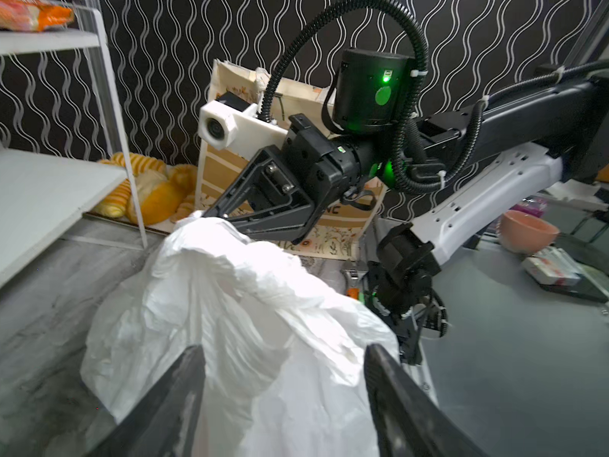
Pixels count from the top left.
**how far is pixel (278, 109) from pixel (98, 262) in real life**
40.8 centimetres

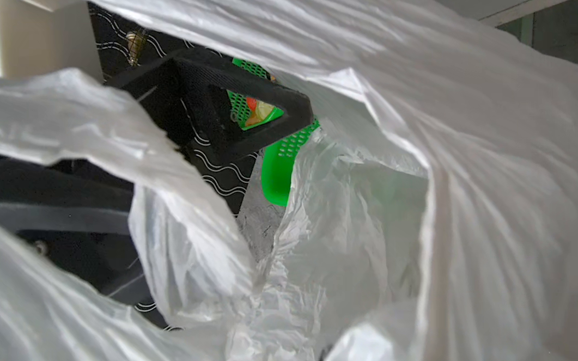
**how far is pixel (224, 39) from pixel (312, 25) in real life**
2.6 centimetres

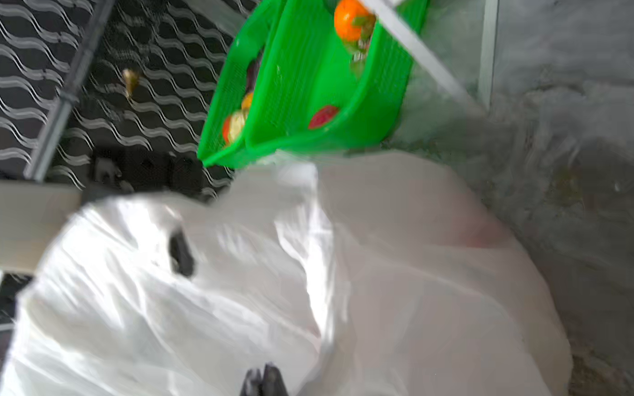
**how far is pixel (416, 74) from pixel (512, 185) in real life**
18.5 centimetres

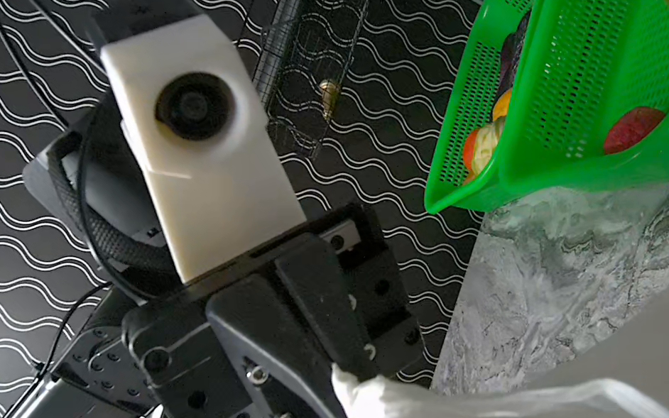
**how far is pixel (289, 124) from pixel (393, 174) in real life**
17.9 centimetres

